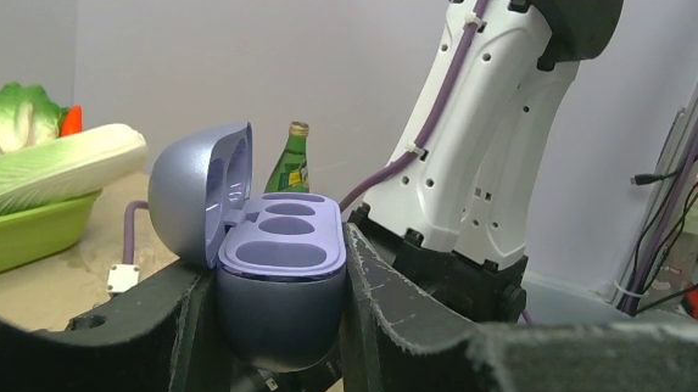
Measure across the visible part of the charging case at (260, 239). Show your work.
True span ≈ 5.9 cm
Edge pixels: (192, 135), (330, 347)
Span in the image = √((330 − 192)² + (347 − 135)²) = 253 px
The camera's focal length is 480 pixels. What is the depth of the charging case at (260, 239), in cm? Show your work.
Depth = focal length × true span / span in the image = 480 × 5.9 / 253 = 11.2 cm
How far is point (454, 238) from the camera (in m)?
0.343
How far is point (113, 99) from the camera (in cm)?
91.2
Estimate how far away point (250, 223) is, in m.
0.125
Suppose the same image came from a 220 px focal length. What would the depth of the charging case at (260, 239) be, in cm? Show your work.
Depth = focal length × true span / span in the image = 220 × 5.9 / 253 = 5.1 cm
